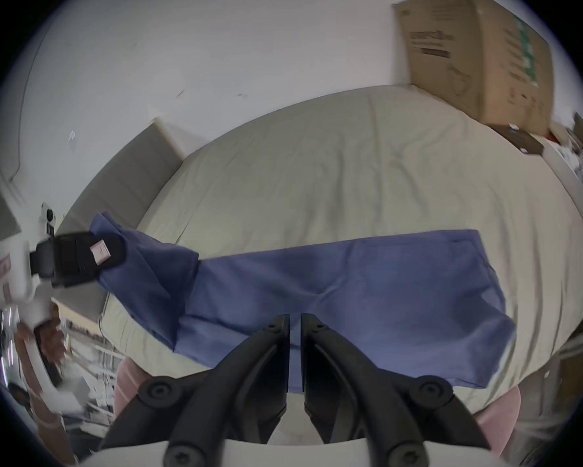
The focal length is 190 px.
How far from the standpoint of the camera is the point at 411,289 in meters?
0.174

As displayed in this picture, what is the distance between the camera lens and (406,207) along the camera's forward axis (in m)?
0.249

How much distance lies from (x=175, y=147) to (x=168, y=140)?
73 millimetres

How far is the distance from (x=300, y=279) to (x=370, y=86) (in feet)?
3.567

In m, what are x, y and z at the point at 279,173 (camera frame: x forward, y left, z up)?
(0.430, 0.030, 0.144)

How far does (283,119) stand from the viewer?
2.367 feet

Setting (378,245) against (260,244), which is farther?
(260,244)

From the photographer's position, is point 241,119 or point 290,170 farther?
point 241,119

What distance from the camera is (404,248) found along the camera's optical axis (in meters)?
0.209

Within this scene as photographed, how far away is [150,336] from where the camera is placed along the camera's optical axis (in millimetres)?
283

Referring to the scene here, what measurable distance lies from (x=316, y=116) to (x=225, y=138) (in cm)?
54.5

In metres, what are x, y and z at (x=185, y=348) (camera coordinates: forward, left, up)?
(0.220, 0.165, -0.175)

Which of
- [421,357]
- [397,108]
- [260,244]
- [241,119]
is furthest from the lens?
[241,119]

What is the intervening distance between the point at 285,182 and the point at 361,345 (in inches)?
13.28

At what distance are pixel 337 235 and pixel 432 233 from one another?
13.8cm

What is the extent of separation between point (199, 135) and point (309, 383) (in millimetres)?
1355

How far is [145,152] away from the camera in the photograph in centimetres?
80.9

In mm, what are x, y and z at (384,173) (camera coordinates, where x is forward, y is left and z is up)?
(306, -172, 112)

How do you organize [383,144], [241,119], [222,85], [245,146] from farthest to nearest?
[241,119], [222,85], [245,146], [383,144]

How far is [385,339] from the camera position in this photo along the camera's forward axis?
0.503 ft

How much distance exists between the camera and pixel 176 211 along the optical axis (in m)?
0.557

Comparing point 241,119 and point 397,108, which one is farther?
point 241,119

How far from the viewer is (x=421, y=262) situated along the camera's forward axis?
188mm
